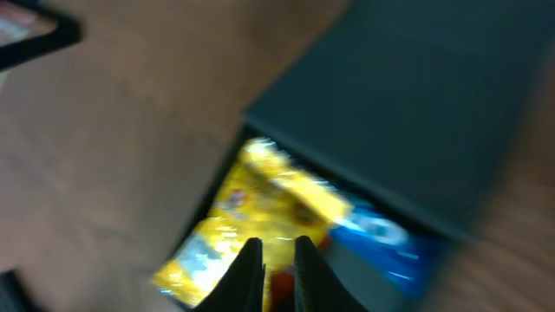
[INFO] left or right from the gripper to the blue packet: Right
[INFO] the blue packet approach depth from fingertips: 10 cm
